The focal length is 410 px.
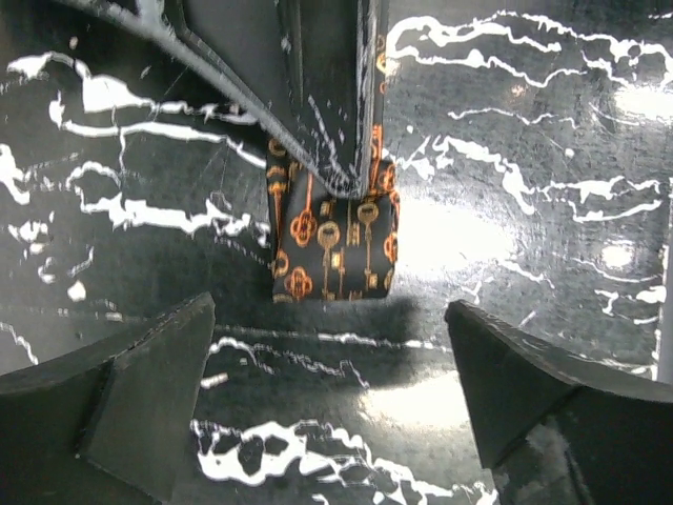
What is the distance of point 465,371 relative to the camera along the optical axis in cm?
13.5

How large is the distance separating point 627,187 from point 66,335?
251 mm

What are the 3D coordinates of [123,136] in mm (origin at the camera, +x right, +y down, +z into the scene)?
(-86, -48, 164)

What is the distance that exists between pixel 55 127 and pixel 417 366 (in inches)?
7.00

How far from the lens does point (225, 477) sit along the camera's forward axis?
6.67 inches

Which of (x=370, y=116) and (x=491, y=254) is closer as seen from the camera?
(x=370, y=116)

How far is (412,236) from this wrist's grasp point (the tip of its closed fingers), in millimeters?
52

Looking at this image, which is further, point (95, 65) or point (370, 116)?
point (95, 65)

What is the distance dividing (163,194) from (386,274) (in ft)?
0.316

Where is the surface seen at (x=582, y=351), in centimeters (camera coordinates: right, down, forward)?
(11.1, 4.4, 18.5)

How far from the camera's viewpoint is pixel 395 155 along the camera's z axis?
17.5 cm

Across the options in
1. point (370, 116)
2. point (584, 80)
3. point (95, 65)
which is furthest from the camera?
point (584, 80)

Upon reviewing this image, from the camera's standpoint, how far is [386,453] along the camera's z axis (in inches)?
6.94

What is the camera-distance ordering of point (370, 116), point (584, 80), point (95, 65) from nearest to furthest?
point (370, 116)
point (95, 65)
point (584, 80)

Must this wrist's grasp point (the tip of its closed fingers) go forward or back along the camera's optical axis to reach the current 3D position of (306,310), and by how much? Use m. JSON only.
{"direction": "forward", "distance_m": 0.023}

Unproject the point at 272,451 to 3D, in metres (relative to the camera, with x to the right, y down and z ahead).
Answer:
(-0.027, 0.082, 0.171)

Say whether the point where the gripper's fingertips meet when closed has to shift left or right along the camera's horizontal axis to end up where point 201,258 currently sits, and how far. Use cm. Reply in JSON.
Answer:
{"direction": "left", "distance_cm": 5.4}

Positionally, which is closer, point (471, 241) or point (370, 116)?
point (370, 116)

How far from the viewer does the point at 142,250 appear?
6.50 inches

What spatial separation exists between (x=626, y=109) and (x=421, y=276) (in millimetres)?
123

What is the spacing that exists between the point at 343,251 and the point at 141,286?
0.086 meters

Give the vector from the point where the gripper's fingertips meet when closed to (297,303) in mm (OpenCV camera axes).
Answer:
(-15, 0, 22)

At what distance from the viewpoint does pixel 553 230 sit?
0.601 feet

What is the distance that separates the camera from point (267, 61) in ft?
0.400

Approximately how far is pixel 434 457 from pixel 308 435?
0.057 metres

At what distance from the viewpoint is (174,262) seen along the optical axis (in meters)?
0.166

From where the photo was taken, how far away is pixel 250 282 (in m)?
0.170
